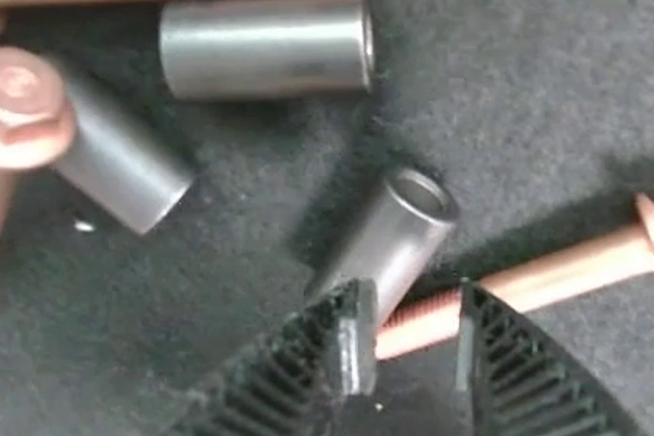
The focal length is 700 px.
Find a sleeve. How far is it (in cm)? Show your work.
Pixel: (396, 231)
Edge pixels: (349, 222), (421, 273)
Apparent size = √((421 − 349)² + (273 − 222)²) = 88 px
Actual size ≈ 1.8 cm
Distance = focal length × actual size ÷ apparent size = 700 × 1.8 ÷ 88 = 14.3 cm
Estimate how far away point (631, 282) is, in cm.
15.7
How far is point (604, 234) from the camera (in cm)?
14.7
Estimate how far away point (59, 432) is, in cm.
17.7
